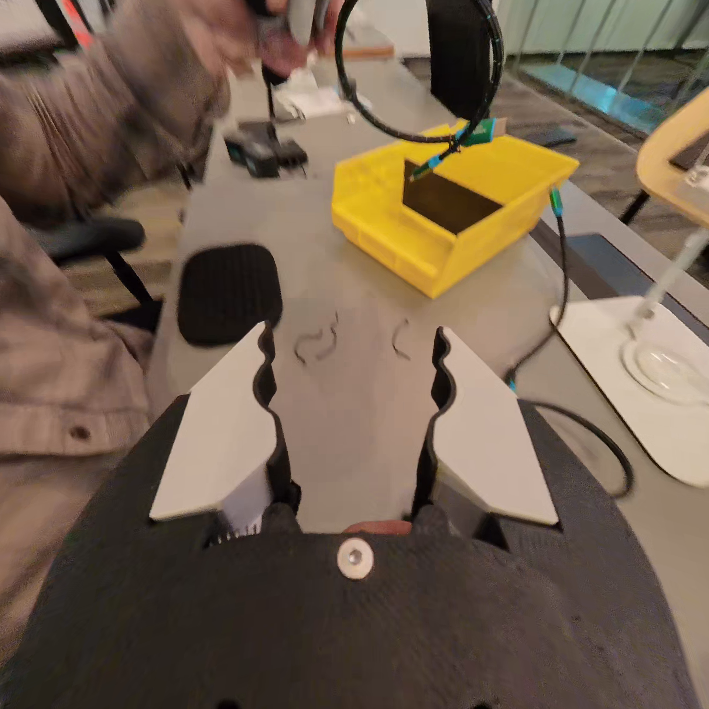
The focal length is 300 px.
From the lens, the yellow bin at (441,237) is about 481 millimetres away.
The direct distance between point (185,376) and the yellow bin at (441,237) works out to 420 millimetres.
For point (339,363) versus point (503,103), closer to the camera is point (339,363).
